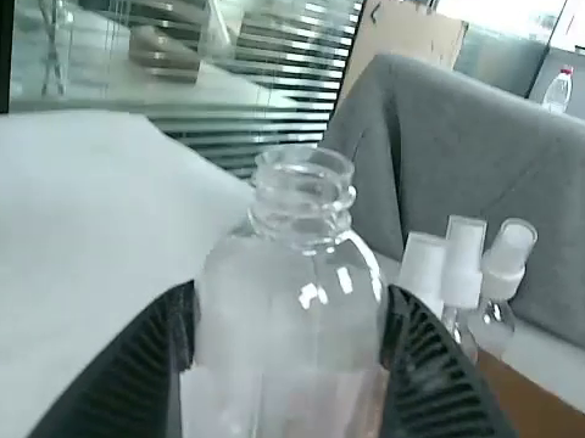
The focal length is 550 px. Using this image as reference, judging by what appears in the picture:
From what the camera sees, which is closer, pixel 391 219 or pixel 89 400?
pixel 89 400

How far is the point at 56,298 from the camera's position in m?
0.364

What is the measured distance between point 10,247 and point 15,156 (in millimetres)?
182

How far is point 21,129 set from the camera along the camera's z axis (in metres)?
0.614

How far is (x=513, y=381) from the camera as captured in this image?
319 mm

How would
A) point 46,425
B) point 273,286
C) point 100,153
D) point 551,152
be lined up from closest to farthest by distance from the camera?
point 46,425 → point 273,286 → point 551,152 → point 100,153

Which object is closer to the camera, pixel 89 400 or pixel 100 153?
pixel 89 400

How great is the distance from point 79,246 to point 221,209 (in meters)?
0.165

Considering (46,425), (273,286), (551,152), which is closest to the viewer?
(46,425)

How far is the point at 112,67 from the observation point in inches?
34.46

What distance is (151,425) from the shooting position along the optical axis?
8.8cm

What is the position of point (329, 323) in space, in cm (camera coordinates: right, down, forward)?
(0.8, 2.2, 11.8)

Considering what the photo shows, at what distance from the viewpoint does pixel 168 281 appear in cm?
41.7

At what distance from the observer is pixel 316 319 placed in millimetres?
117

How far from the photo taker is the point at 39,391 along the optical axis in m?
0.291

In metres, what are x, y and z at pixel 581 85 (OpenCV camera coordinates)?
(1.038, -0.479, 1.971)

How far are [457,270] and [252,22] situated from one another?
0.928 metres

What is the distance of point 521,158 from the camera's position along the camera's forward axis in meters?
0.424

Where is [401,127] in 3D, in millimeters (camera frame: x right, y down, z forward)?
(96, -81, 484)

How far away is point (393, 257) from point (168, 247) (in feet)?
0.679

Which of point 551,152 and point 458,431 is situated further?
point 551,152

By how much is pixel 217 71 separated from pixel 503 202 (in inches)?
29.14

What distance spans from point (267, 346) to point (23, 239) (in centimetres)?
35.9
